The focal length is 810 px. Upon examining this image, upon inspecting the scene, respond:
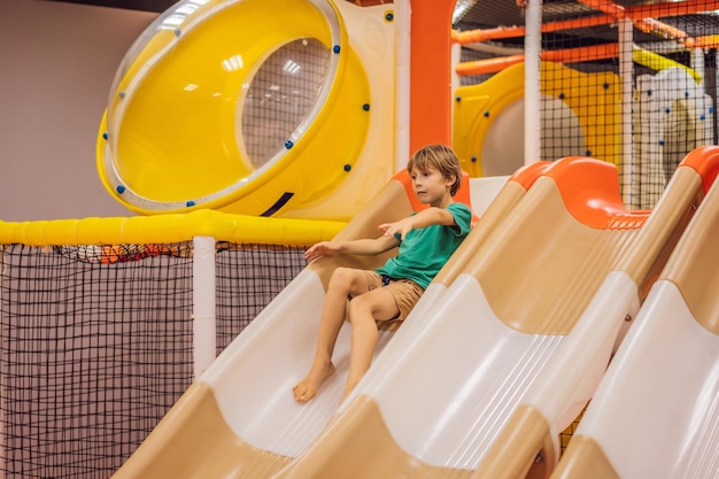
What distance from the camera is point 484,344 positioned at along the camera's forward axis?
1.83m

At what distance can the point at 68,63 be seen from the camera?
4578mm

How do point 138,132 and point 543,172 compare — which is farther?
point 138,132

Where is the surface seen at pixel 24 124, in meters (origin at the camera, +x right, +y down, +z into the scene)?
(-1.84, -0.63, 4.43)

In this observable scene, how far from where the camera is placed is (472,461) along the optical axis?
5.16 feet

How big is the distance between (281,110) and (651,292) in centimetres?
184

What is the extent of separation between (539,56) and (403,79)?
0.85m

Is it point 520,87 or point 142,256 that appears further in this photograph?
point 520,87

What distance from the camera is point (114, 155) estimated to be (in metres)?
2.90

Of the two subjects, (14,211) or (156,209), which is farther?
(14,211)

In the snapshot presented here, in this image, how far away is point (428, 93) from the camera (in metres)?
2.87

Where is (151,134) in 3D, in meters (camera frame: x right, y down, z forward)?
(-0.77, -0.39, 2.99)

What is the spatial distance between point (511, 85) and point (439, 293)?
2.93 meters

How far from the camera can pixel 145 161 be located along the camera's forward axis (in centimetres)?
295

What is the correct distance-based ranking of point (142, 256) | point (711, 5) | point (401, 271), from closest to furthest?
1. point (401, 271)
2. point (142, 256)
3. point (711, 5)

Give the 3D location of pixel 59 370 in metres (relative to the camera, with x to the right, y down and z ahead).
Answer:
(-1.23, 0.54, 3.31)

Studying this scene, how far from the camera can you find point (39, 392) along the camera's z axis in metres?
3.00

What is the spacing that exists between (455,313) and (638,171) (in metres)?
2.88

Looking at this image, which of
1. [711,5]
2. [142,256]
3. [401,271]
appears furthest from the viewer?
[711,5]

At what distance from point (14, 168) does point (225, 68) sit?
190 cm

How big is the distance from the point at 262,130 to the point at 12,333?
1367 millimetres

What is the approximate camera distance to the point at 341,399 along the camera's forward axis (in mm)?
1893

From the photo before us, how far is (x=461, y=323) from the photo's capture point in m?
1.82
